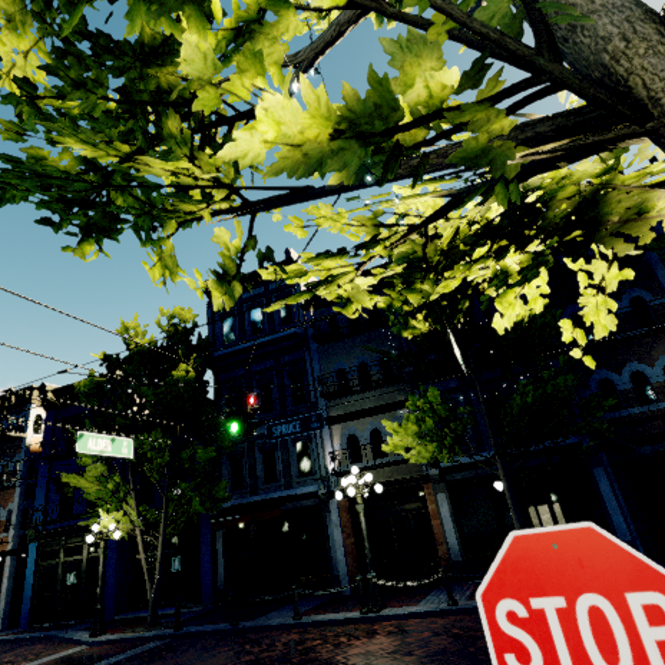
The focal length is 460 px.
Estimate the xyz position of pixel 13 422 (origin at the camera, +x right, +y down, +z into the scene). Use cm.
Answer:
(-1879, 519, 2657)

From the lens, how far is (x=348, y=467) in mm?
18443

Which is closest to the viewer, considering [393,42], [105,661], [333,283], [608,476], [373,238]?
[393,42]

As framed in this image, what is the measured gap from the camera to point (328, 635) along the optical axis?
11.4m

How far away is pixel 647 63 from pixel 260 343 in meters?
20.7

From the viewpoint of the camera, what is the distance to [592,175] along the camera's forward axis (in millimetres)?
2209

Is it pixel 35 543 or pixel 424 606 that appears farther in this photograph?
pixel 35 543

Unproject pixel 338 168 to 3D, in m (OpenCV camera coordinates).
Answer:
(0.01, -0.41, 1.11)

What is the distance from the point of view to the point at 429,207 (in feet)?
38.3

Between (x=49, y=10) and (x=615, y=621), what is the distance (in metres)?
3.14

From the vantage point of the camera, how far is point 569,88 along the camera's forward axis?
3.58 ft

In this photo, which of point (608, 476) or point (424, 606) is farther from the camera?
point (608, 476)

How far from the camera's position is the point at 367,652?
30.9 ft

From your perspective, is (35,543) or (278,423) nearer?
(278,423)

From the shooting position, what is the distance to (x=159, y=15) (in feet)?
3.28

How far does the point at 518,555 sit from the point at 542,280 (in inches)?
81.1

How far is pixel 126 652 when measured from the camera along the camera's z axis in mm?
12884

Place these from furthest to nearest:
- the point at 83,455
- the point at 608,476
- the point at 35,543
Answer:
1. the point at 35,543
2. the point at 83,455
3. the point at 608,476

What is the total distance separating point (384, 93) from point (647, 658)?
1.37 metres

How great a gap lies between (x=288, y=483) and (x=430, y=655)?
10951 millimetres

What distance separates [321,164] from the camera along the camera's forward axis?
3.61 feet

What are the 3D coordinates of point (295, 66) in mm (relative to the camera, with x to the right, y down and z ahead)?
(-175, -1258, 2078)

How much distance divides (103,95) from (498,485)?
16488 mm
